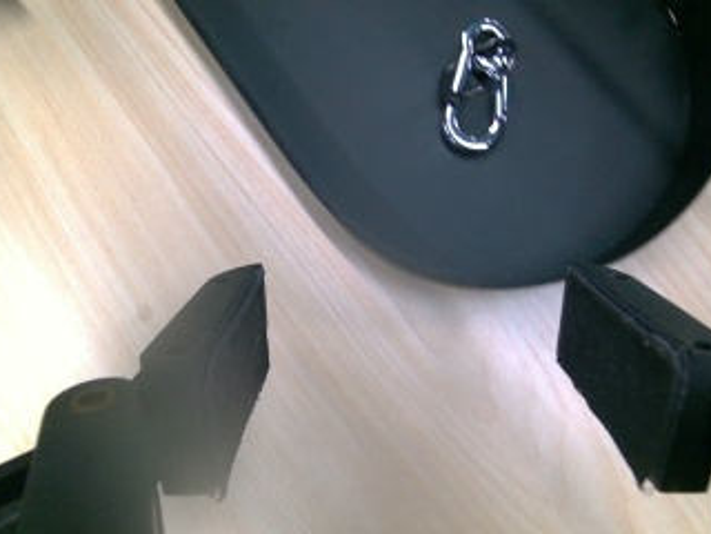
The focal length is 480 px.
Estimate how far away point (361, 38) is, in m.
0.192
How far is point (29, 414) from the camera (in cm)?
18.7
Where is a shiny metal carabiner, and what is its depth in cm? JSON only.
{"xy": [483, 63], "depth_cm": 18.6}
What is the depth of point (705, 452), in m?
0.070
